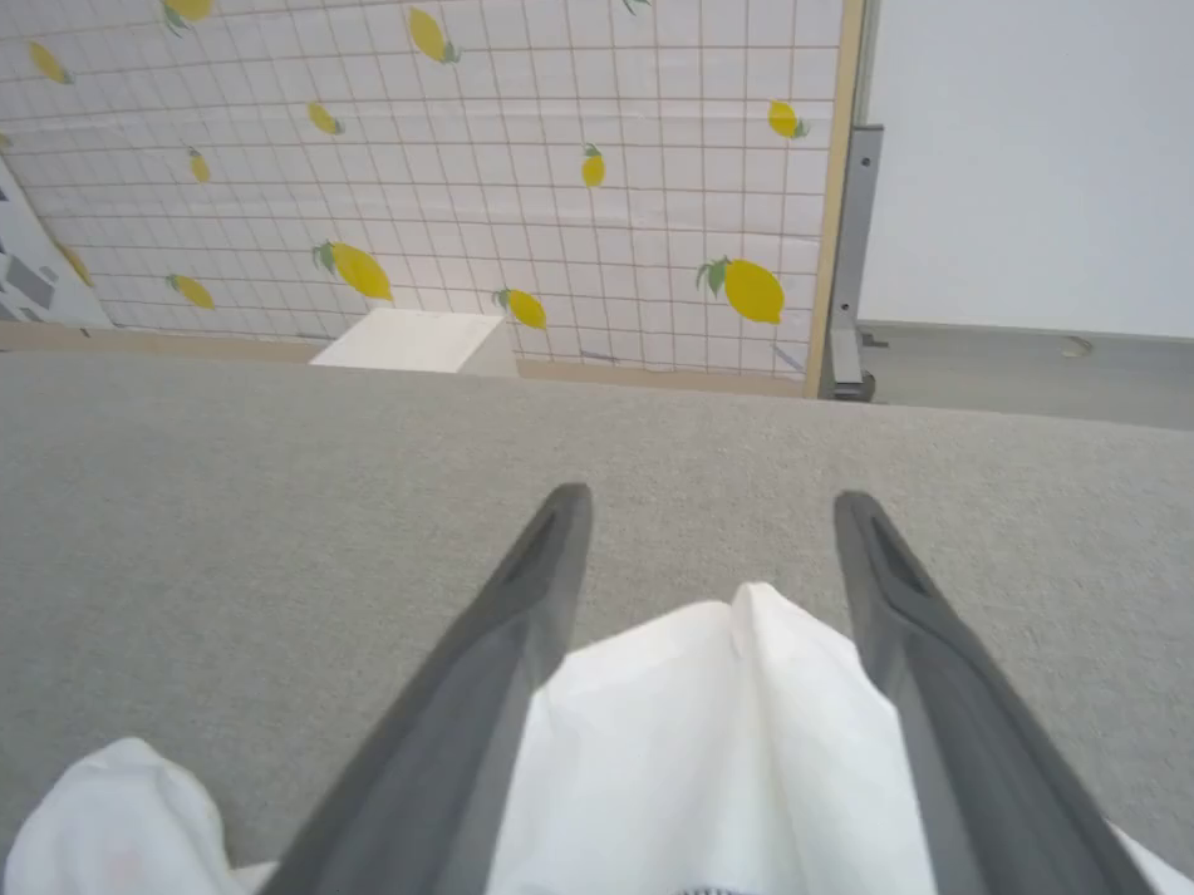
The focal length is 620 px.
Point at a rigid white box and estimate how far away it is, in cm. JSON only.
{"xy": [412, 340], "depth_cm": 89.3}
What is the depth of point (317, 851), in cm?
5.2
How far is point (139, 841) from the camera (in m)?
0.160
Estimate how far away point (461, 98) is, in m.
0.747
